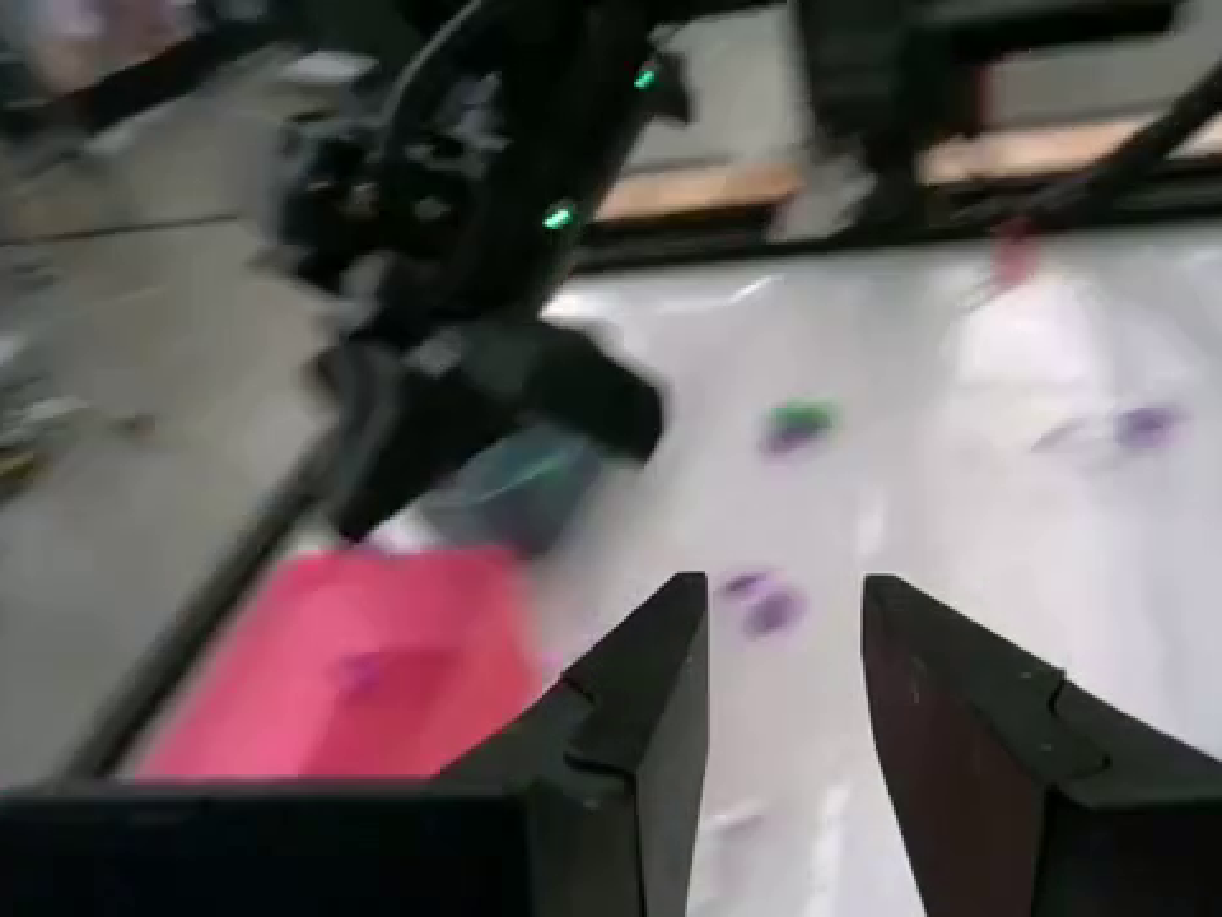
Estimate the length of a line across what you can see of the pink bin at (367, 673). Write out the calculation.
Physical size ≈ 13.9 cm
Edges: (208, 666), (531, 660)
Size in pixels = √((531 - 208)² + (666 - 660)²) = 323 px
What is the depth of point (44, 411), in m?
2.55
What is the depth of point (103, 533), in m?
2.08
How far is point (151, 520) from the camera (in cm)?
207.7
